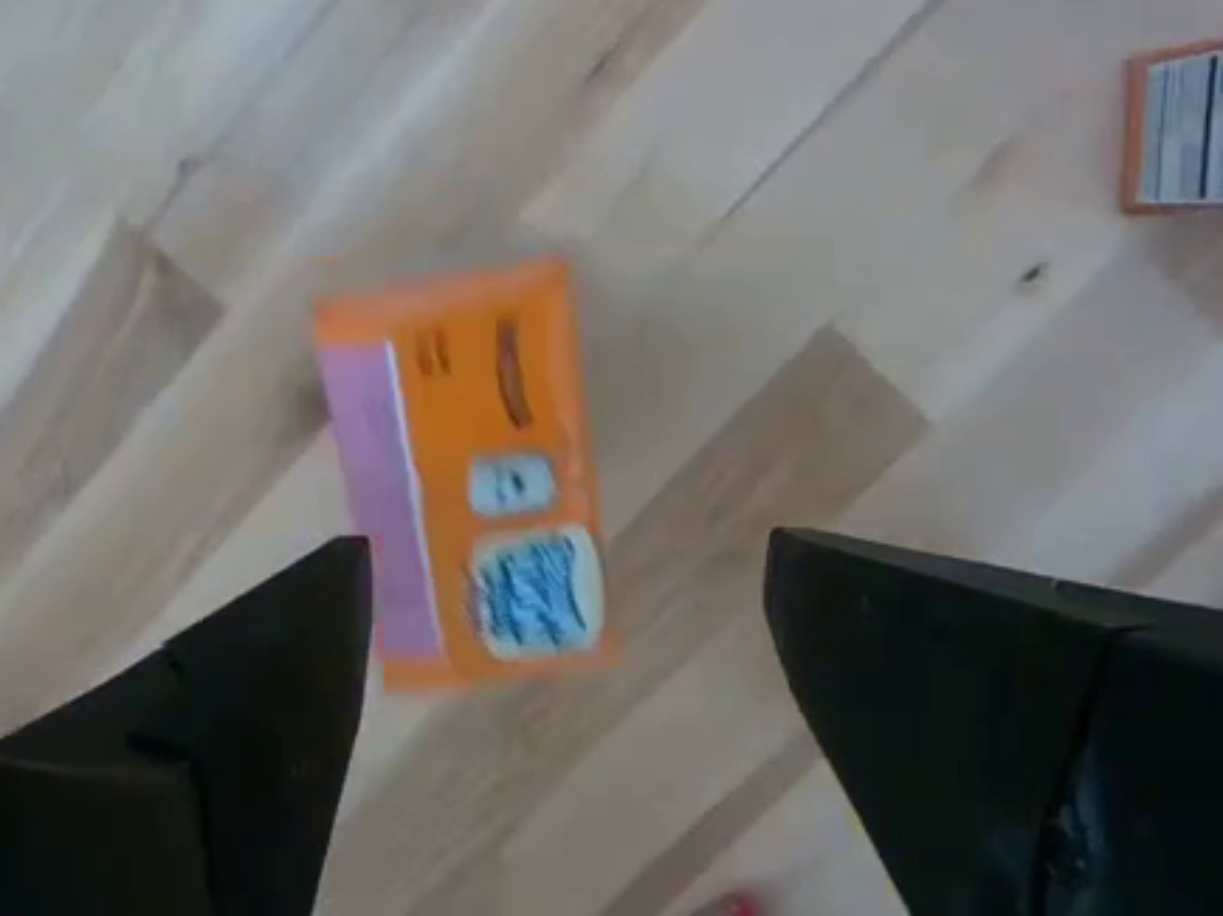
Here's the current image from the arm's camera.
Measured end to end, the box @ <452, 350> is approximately 3 inches.
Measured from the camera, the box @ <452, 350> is 6 inches away.
